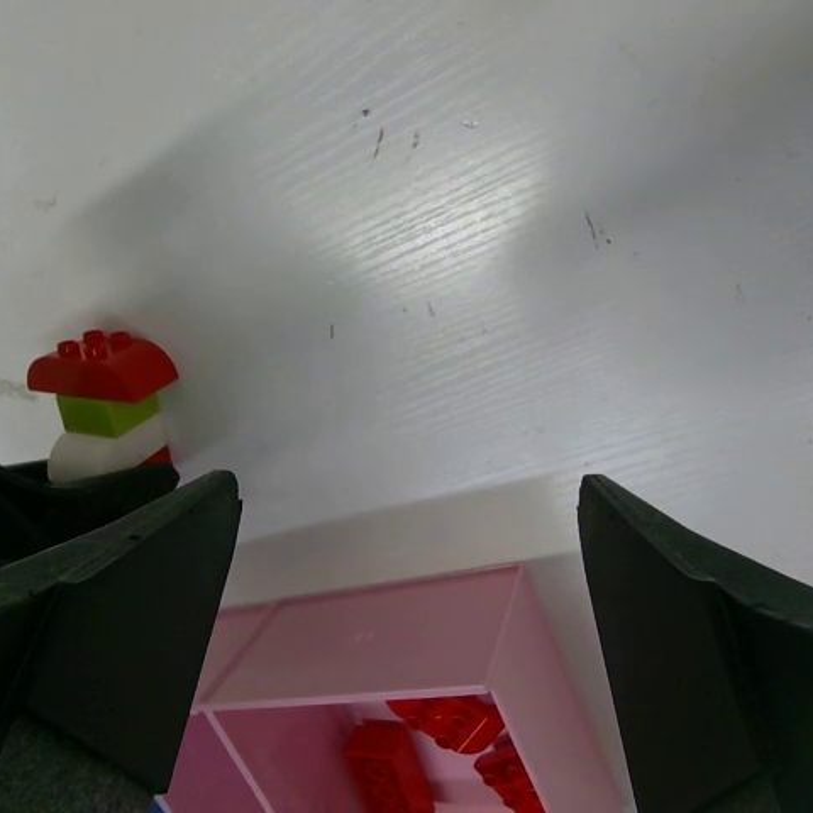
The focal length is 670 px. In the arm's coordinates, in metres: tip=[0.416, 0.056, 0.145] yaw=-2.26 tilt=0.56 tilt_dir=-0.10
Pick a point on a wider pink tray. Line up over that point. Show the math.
Wider pink tray: pixel (305, 668)
Going straight down, the gripper lands at: (527, 328)
Gap right in the picture: about -0.081 m
Gap up in the picture: about -0.152 m
Picture right, in the arm's axes = (cos(yaw), sin(yaw)) = (cos(-2.26), sin(-2.26)) = (-0.636, -0.772)
Picture up, in the arm's axes = (-sin(yaw), cos(yaw)) = (0.772, -0.636)
Move = gap right * picture right + gap up * picture up = -0.081 * (-0.636, -0.772) + (-0.152) * (0.772, -0.636) = (-0.066, 0.159) m
Goal = tip + move = (0.416, 0.056) + (-0.066, 0.159) = (0.350, 0.215) m
Length of the move = sqrt((-0.066)^2 + 0.159^2) = 0.172 m
Lined up before moving (within 0.02 m)? 0.172 >= 0.02, so no
